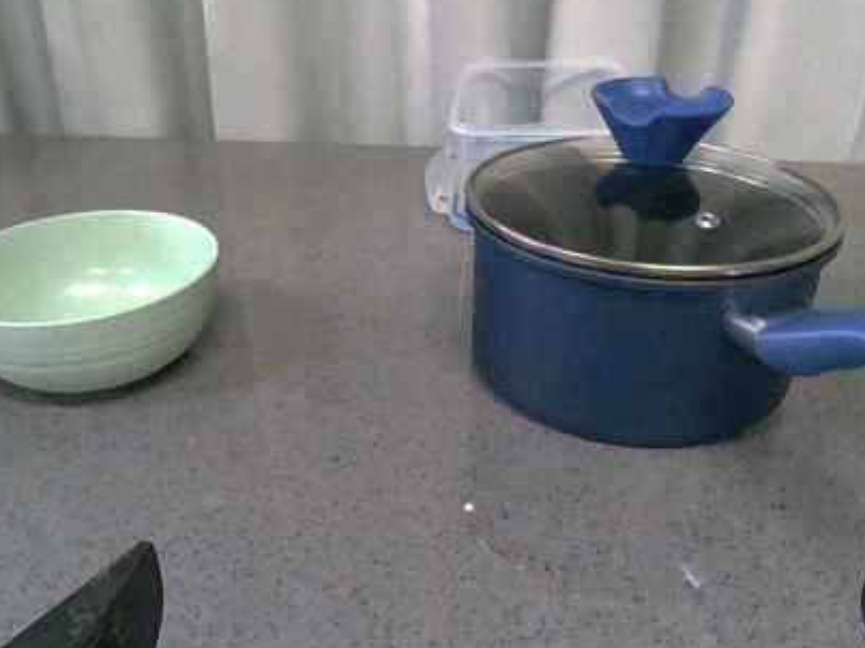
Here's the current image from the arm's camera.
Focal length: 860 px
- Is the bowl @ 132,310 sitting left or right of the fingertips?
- left
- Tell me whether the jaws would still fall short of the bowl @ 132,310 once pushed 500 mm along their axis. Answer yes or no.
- no
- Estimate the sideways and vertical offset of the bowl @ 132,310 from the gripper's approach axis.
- 136 mm left, then 91 mm down
